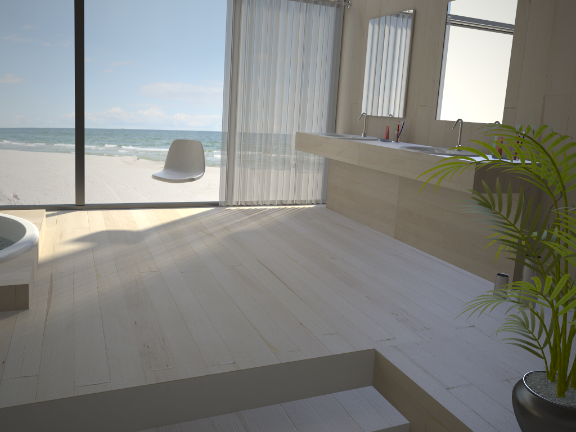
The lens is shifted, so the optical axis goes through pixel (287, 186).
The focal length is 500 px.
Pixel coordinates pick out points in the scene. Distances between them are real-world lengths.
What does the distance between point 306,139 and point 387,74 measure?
36.9 inches

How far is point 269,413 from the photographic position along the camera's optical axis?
76.1 inches

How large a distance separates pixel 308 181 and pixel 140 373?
342cm

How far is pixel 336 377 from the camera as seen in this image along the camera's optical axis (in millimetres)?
2093

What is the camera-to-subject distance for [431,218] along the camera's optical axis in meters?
3.66

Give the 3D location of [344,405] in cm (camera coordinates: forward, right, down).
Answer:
(202, 23, 89)

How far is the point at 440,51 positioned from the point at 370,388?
260 cm

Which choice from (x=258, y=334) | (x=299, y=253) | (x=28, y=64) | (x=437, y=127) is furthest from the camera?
(x=28, y=64)

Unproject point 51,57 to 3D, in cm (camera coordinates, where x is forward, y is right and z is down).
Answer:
(1315, -625, -339)

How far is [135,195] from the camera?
14585 millimetres

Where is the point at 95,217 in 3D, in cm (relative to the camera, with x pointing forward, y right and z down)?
(415, -160, 27)

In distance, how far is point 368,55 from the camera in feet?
15.1

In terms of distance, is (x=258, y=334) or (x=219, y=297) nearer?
(x=258, y=334)

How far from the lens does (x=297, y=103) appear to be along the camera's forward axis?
16.2 feet

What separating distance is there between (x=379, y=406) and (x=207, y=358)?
73 centimetres

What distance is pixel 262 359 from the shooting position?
2.01m

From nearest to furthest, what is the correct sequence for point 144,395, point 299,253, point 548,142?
point 144,395
point 548,142
point 299,253

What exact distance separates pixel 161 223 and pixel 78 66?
1.52 meters

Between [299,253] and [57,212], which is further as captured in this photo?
[57,212]

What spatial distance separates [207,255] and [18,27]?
12.2m

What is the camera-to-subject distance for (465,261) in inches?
132

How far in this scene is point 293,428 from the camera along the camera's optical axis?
1.85m

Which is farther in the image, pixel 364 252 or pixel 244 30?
pixel 244 30
